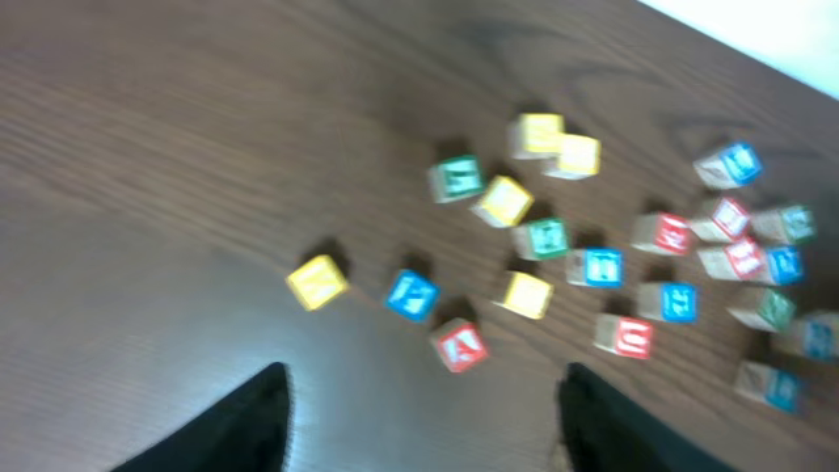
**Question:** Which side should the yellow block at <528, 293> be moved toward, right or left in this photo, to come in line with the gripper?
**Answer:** left

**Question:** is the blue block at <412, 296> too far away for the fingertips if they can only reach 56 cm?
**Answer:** nope

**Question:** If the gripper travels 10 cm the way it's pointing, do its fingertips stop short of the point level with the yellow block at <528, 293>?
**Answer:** yep

